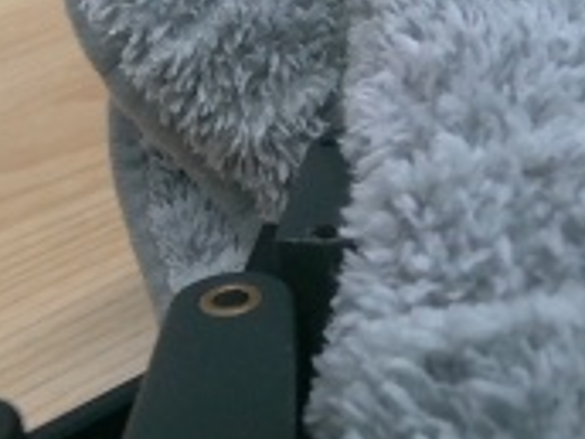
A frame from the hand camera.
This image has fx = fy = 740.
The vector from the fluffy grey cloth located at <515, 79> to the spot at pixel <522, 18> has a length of 8 mm.
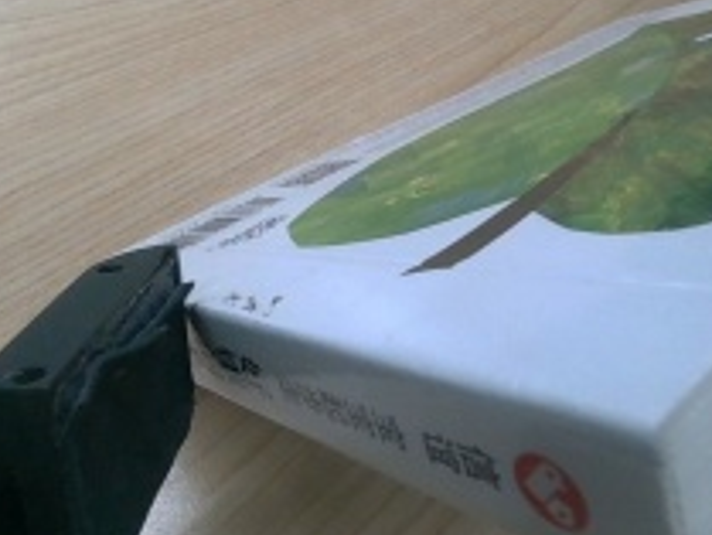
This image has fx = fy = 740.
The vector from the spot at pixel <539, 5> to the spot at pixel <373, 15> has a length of 59 mm.
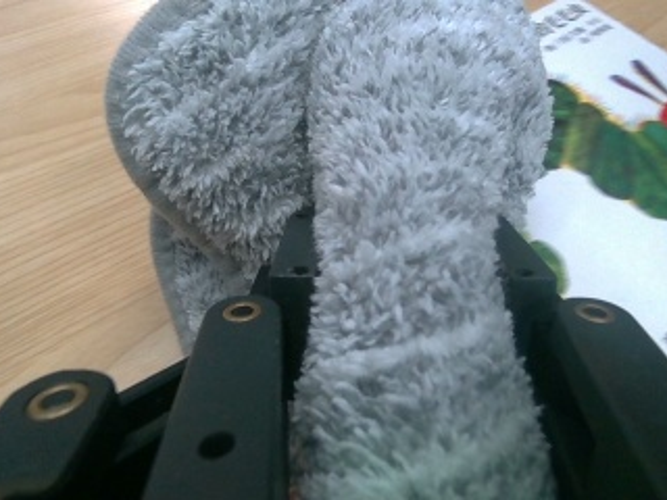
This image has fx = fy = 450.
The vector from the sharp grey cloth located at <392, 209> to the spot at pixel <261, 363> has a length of 32 mm.
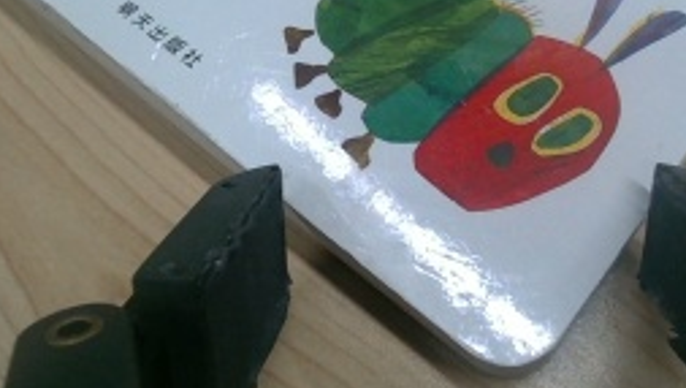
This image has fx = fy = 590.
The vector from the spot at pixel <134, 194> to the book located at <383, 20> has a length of 63 mm.
